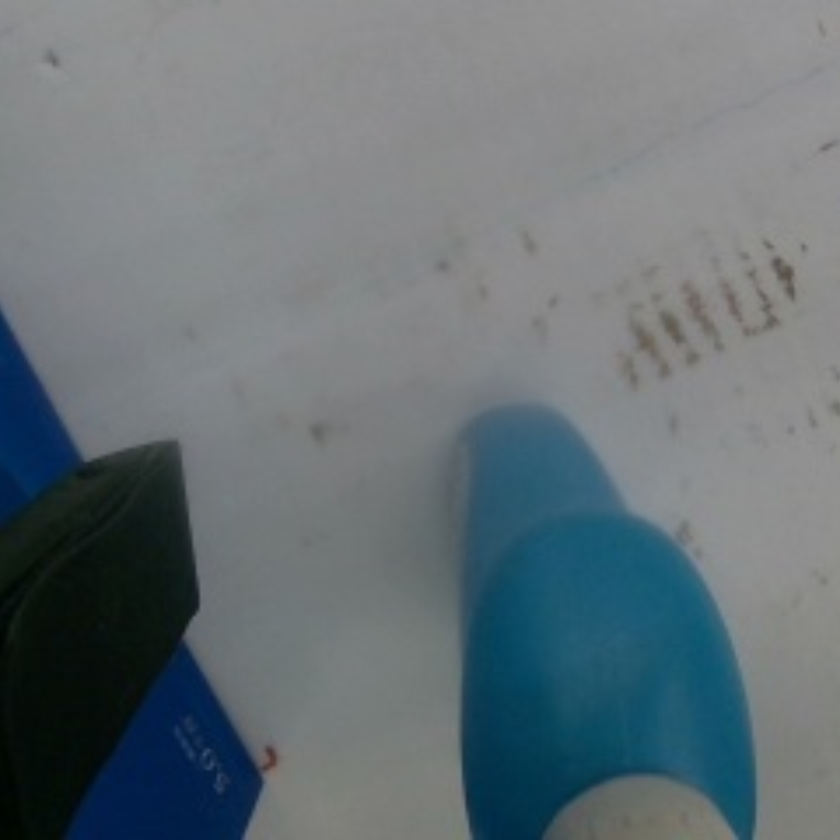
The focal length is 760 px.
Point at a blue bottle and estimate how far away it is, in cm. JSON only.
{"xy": [603, 701], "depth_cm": 12.1}
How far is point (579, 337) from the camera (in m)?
0.278
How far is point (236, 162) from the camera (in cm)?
26.4
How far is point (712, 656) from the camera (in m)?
0.128
